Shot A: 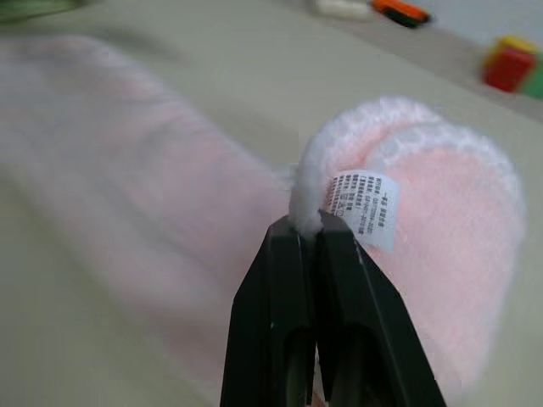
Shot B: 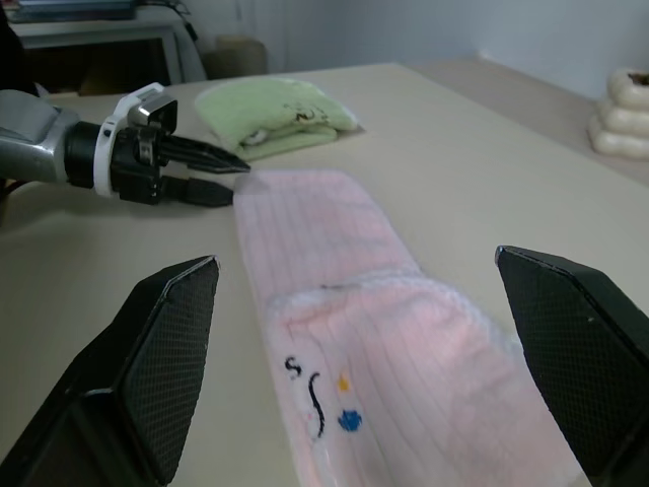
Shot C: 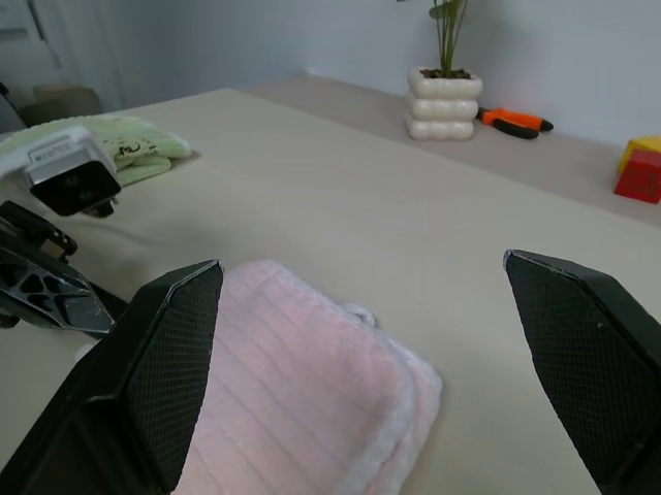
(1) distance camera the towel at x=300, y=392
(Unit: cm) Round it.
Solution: 22
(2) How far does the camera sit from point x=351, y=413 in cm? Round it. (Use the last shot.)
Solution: 21
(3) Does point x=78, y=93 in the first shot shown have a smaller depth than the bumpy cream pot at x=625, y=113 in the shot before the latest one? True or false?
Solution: true
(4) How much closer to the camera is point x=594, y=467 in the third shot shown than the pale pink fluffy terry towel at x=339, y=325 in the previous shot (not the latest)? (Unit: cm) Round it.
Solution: 19
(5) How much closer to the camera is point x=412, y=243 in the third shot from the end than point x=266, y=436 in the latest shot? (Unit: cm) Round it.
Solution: 9
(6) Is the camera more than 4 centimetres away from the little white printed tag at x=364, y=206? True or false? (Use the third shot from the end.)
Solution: true
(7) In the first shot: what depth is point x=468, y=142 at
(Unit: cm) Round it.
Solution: 11
